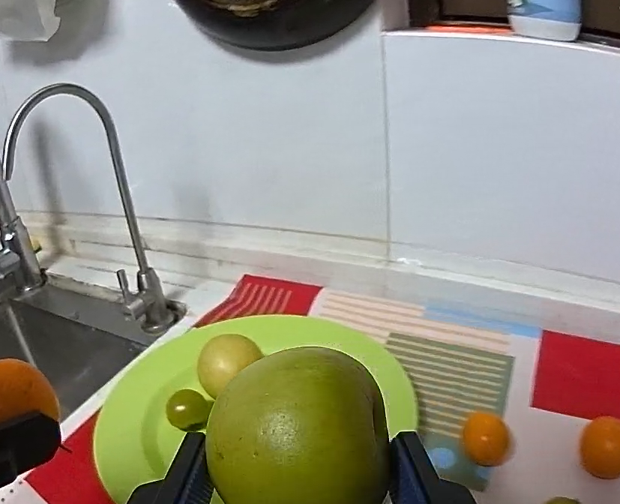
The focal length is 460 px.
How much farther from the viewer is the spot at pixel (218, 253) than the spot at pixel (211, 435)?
around 39.5 centimetres

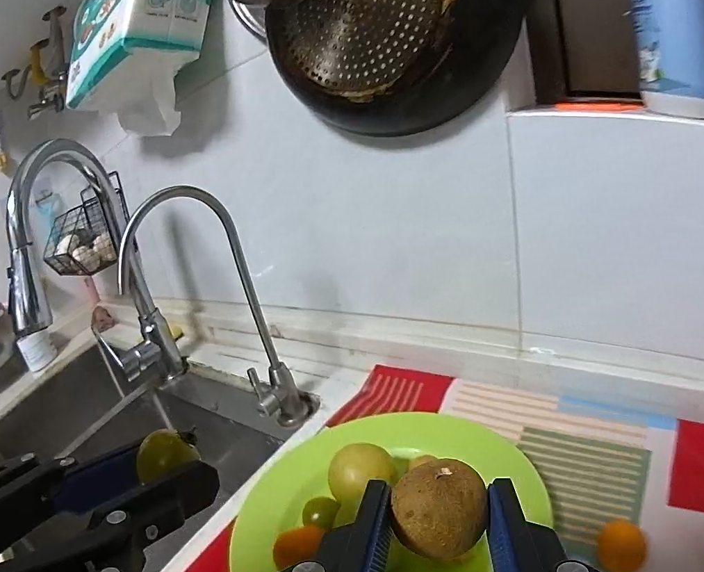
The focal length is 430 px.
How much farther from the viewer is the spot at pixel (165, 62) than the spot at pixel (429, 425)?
around 5.6 centimetres

